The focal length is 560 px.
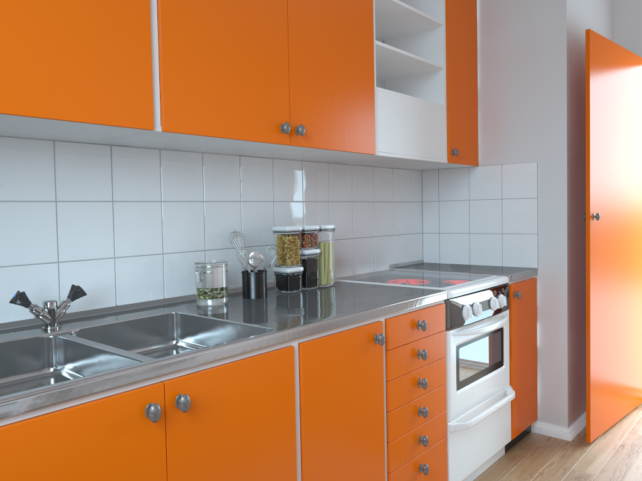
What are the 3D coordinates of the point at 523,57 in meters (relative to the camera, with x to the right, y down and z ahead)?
(1.14, -0.92, 2.88)

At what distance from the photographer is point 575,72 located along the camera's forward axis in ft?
9.34

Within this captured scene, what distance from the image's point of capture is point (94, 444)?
1083 millimetres

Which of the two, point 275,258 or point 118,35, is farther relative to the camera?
point 275,258

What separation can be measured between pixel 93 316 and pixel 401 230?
6.15ft

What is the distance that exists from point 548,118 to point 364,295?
1497 mm

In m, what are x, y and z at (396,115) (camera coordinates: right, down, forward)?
(0.41, -0.53, 2.46)

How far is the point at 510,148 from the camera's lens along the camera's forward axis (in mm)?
2947

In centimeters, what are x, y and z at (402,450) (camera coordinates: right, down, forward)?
(34, 75, 192)

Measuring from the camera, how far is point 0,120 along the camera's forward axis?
1.33 m

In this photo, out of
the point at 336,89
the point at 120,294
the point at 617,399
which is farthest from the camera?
the point at 617,399

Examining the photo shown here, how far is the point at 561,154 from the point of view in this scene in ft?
9.12

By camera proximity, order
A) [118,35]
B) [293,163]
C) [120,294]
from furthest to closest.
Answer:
[293,163]
[120,294]
[118,35]

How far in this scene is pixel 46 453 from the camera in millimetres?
1015

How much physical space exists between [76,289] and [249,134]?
0.70 metres

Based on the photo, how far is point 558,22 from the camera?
9.06ft

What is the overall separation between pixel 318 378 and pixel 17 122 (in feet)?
3.40

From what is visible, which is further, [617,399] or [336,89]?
[617,399]

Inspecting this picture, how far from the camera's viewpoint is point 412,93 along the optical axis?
114 inches

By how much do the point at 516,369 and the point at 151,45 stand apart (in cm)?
218

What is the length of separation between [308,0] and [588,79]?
151 cm

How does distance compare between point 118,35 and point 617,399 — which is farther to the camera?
point 617,399

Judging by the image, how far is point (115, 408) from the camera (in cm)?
112
